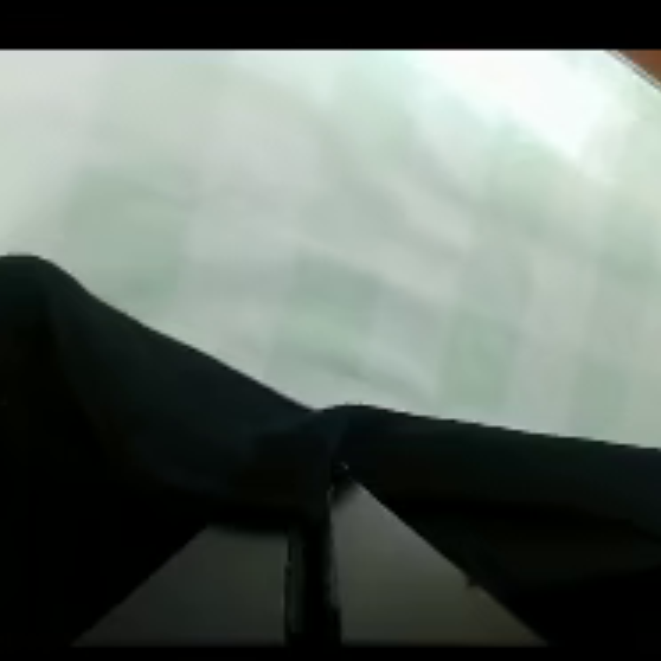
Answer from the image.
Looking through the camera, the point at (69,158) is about 0.250 meters away.
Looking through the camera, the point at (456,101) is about 0.334 meters away.
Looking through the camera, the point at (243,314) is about 0.282 meters away.
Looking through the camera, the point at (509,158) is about 0.351 meters away.
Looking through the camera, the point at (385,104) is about 0.315 meters away.
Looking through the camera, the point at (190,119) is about 0.271 meters away.
